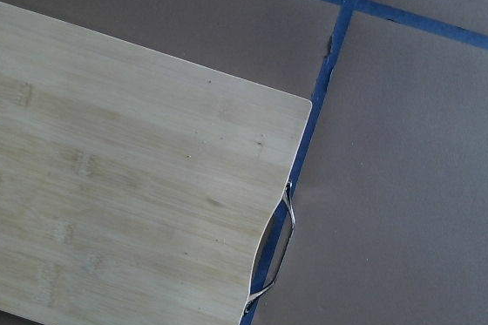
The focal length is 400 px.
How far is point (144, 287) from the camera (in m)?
0.330
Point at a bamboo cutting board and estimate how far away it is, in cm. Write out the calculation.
Location: (118, 170)
Edges: (40, 322), (130, 43)
Apparent span = √((130 − 40)² + (322 − 43)²) = 293 px
Actual span ≈ 24.0 cm
Depth = focal length × actual span ÷ apparent span = 400 × 24.0 ÷ 293 = 32.8 cm
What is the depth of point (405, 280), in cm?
33.5
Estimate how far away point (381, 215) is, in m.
0.331
